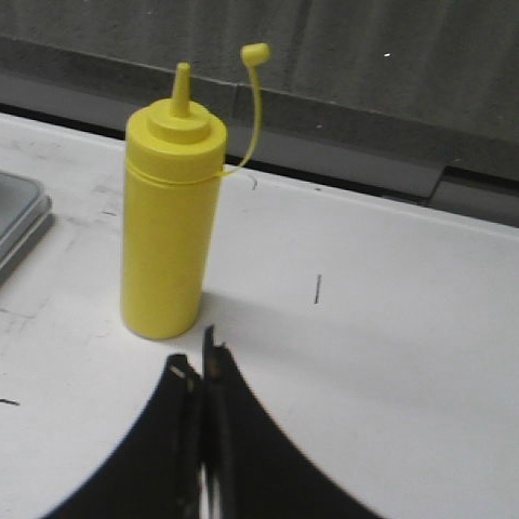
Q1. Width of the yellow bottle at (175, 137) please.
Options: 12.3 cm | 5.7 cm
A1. 5.7 cm

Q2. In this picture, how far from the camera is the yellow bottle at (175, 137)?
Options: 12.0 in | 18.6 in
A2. 12.0 in

